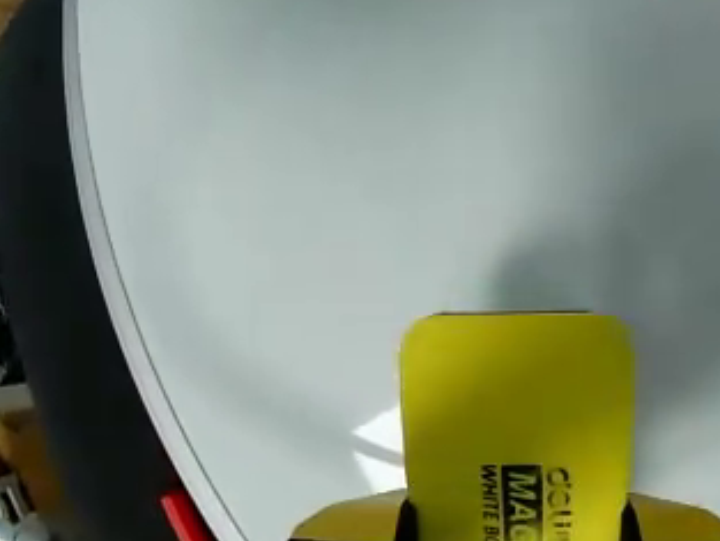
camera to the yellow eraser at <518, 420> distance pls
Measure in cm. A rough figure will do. around 8cm
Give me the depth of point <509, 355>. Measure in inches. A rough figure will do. around 3in
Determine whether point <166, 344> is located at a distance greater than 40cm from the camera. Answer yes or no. no
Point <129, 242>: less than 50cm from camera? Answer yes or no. yes
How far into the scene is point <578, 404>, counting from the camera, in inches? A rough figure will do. around 3in
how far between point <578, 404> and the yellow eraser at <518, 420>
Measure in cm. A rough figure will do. around 1cm
